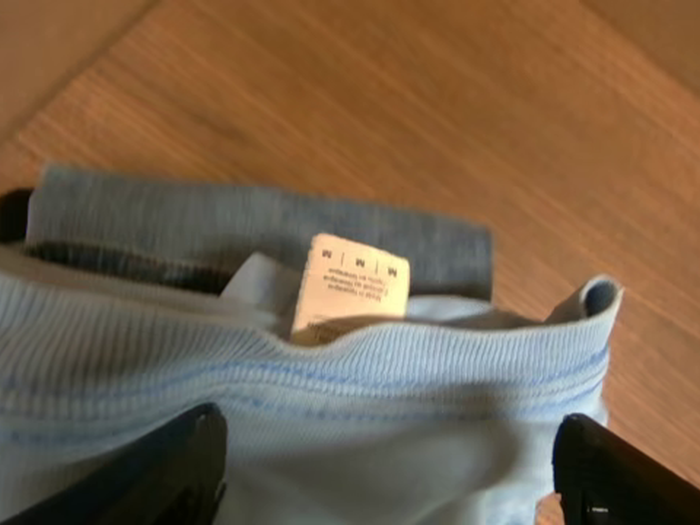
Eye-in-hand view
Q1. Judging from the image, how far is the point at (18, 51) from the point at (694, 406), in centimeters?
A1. ~49.8 centimeters

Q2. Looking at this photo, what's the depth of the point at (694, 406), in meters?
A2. I'd say 0.305 meters.

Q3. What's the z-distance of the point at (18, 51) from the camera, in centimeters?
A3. I'd estimate 30.9 centimeters.

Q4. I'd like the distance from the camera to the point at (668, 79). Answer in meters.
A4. Around 0.351 meters.

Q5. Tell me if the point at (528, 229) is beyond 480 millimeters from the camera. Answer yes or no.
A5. no

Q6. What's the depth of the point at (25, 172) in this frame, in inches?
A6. 11.7 inches from the camera.

